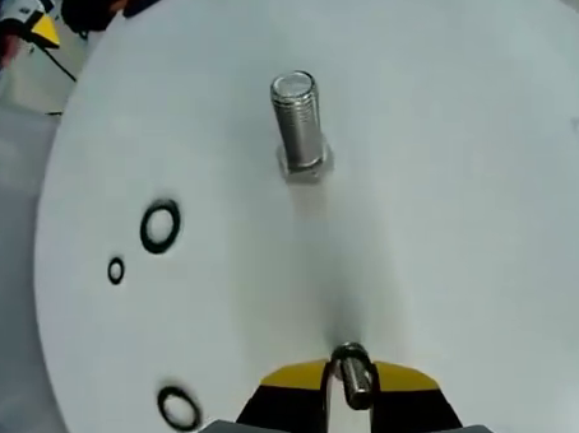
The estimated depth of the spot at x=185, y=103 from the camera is 195 mm.
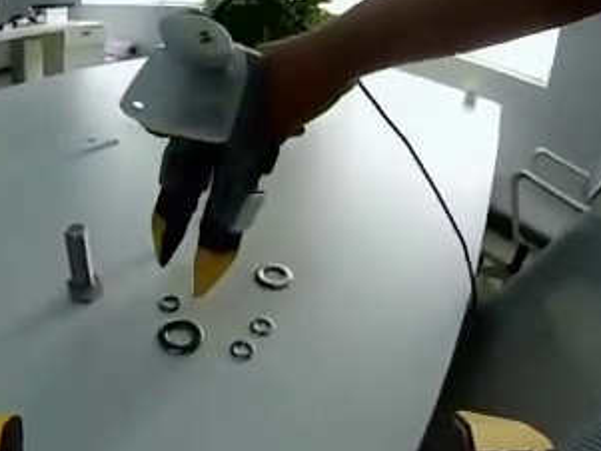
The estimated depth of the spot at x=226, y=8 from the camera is 870 mm.
